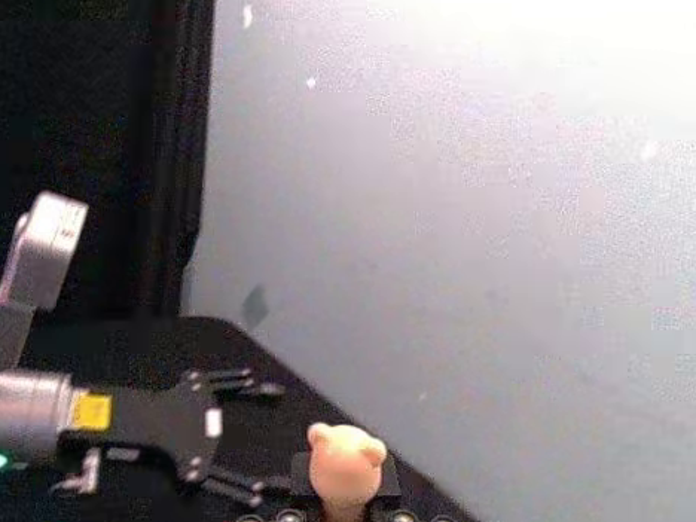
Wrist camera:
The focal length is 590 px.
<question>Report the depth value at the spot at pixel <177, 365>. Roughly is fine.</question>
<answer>728 mm from the camera.</answer>
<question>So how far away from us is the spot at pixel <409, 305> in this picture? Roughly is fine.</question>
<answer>Close to 627 mm.</answer>
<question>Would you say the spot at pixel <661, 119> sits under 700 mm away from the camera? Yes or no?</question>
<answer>yes</answer>
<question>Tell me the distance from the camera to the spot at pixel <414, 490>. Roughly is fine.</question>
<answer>Somewhere near 573 mm.</answer>
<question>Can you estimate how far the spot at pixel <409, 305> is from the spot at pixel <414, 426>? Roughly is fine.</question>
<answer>That's roughly 129 mm.</answer>
